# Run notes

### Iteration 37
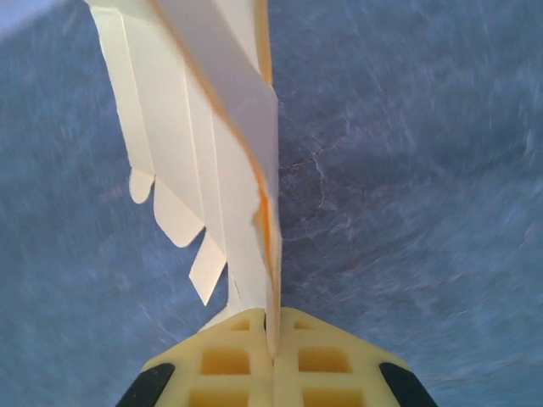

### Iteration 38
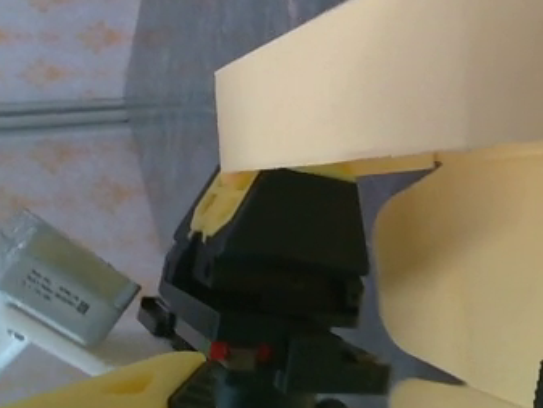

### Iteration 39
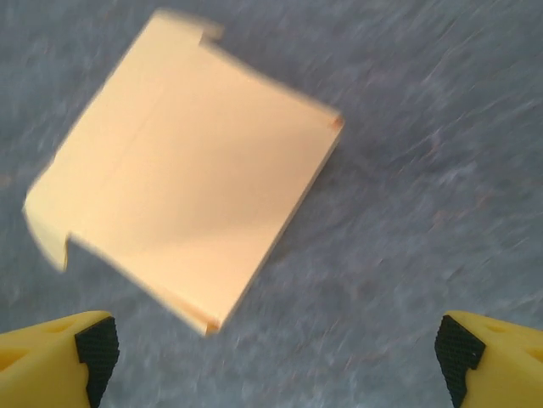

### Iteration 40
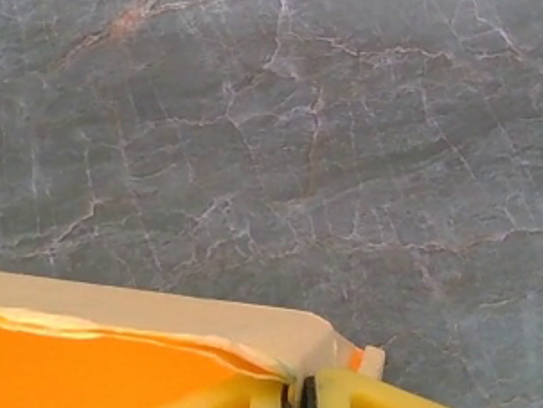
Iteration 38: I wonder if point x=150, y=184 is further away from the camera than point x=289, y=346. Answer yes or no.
yes
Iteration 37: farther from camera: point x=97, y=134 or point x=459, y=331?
point x=97, y=134
